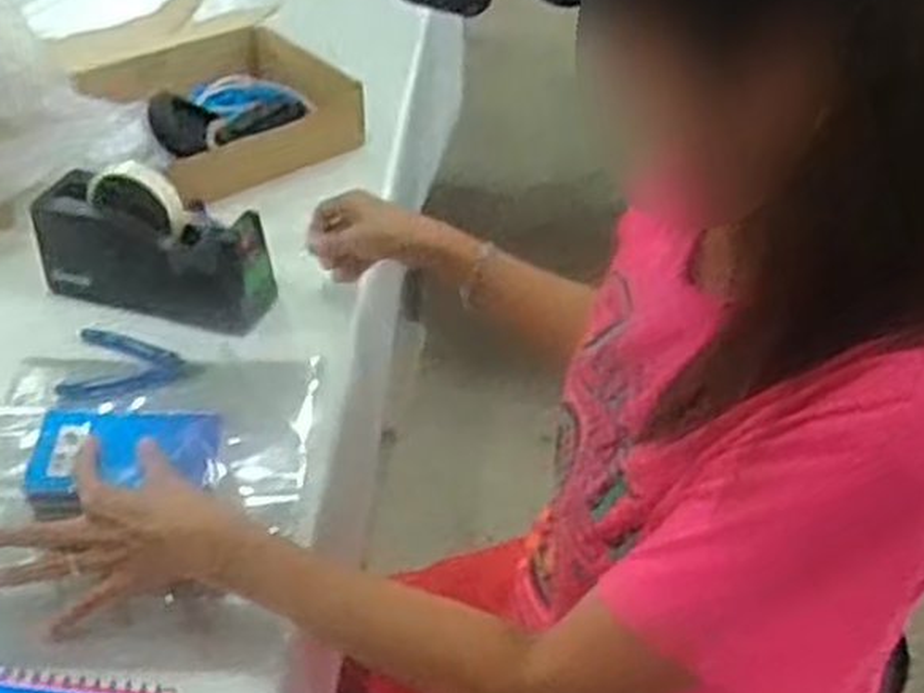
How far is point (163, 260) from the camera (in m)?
0.980
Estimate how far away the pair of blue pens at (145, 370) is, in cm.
98.2
